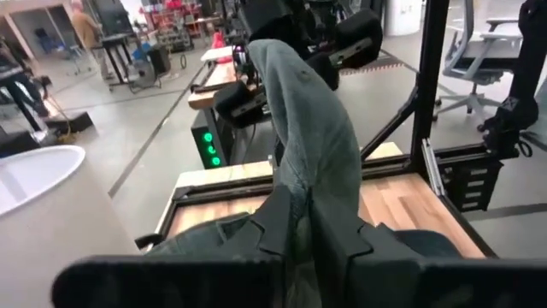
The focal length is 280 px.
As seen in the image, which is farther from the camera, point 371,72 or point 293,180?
point 371,72

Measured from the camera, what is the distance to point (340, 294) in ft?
0.218

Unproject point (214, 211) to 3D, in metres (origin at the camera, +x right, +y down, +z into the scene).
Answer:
(-0.179, 0.161, 0.809)

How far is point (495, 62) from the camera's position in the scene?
90.71 inches

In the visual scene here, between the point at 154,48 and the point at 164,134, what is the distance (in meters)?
3.084

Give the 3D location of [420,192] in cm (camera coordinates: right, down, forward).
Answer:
(39.0, 9.6, 74.3)

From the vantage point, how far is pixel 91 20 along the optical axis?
5.099 meters

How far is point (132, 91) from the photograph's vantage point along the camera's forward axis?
541.3 centimetres

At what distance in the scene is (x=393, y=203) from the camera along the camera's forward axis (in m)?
0.721

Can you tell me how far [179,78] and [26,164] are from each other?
19.366 ft

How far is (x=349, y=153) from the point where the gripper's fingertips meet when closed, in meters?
0.040

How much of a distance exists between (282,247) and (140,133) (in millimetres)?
4027

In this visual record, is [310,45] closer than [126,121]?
Yes

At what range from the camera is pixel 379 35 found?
0.922 ft

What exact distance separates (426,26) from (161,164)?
107.29 inches

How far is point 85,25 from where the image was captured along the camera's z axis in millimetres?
5088

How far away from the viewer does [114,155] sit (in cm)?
322.9

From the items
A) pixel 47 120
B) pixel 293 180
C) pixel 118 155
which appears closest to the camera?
pixel 293 180

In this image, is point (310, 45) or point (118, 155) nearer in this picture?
point (310, 45)

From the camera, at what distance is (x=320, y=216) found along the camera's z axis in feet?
0.263

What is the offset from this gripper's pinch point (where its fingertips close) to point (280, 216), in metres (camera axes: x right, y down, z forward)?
(-0.009, -0.002, -0.031)

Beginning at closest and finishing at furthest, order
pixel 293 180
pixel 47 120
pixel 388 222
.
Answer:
pixel 293 180 < pixel 388 222 < pixel 47 120

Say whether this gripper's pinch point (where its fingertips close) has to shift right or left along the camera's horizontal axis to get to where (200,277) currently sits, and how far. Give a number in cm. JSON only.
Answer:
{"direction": "left", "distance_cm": 1.9}

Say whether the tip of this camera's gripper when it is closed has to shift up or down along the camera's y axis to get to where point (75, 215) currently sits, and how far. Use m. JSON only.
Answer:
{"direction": "down", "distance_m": 0.037}

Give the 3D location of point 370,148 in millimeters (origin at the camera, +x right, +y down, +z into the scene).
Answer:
(261, -22, 760)

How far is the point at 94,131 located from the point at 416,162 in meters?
4.421

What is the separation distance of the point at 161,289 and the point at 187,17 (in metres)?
6.752
